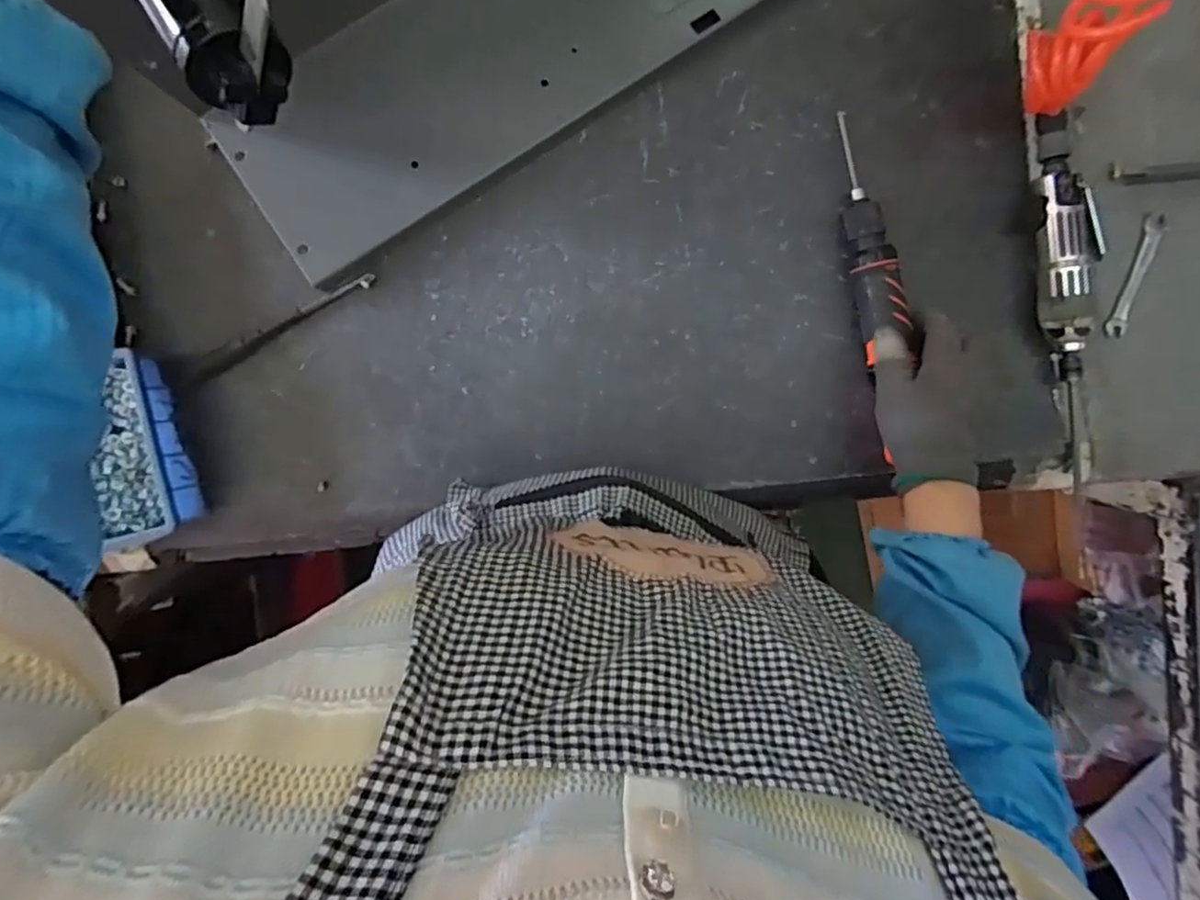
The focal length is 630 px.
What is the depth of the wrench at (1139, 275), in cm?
59.7
